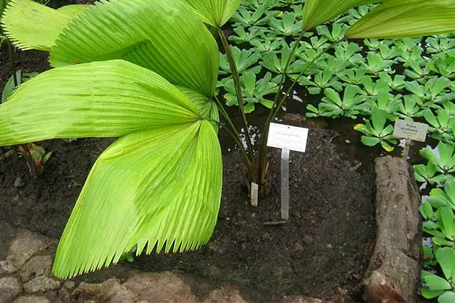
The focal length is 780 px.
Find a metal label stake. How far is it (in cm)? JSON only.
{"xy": [286, 145], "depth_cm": 182.0}
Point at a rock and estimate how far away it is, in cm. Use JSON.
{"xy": [26, 246], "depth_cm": 186.9}
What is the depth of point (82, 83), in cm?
149.1
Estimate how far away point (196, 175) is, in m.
1.516
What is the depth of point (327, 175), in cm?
212.5
